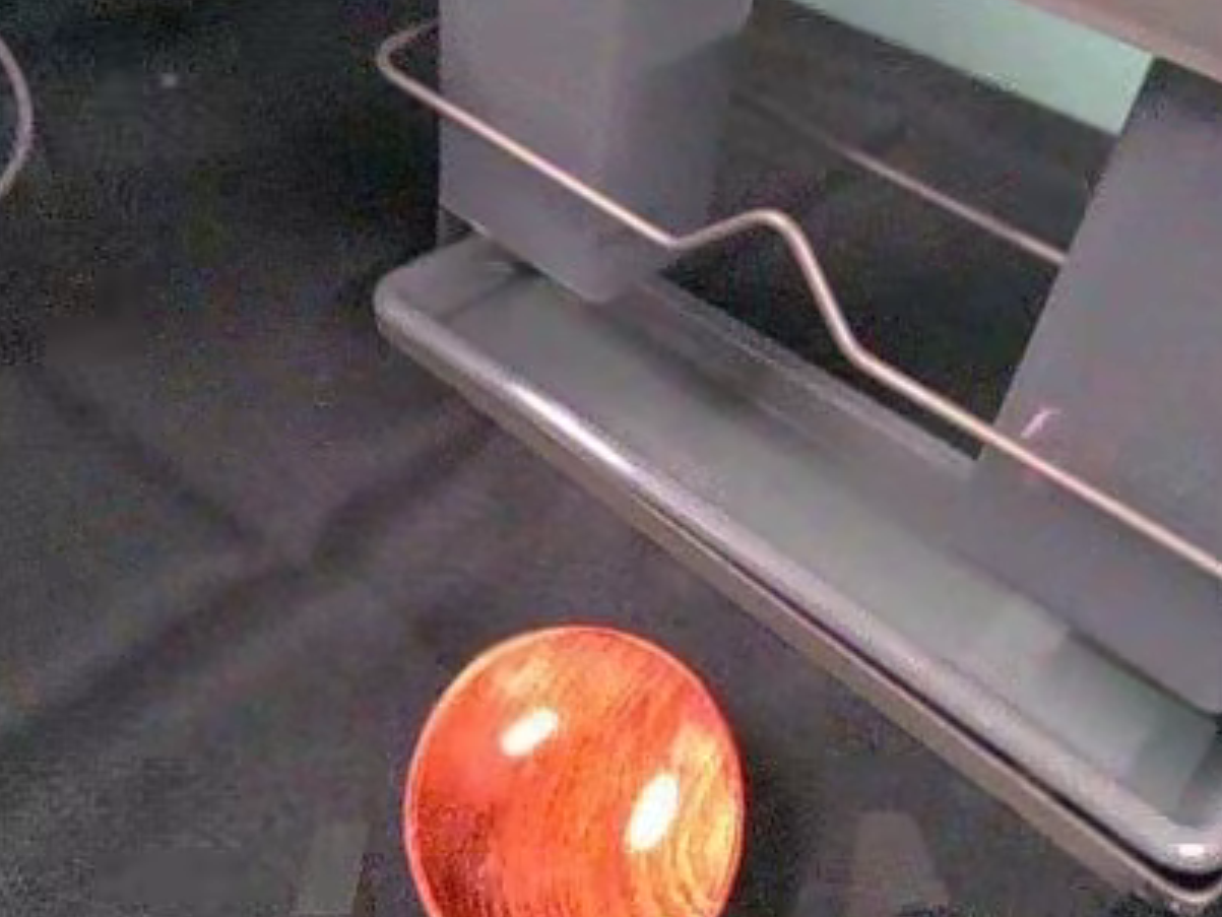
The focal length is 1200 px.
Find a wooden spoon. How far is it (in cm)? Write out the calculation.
Location: (577, 772)
Opposite edges: (426, 907), (742, 807)
Apparent size = √((742 − 426)² + (907 − 807)²) = 331 px
Physical size ≈ 5.7 cm
Distance = focal length × physical size / apparent size = 1200 × 5.7 / 331 = 20.7 cm
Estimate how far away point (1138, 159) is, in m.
0.176
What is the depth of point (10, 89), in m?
0.404
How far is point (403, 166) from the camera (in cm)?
39.0
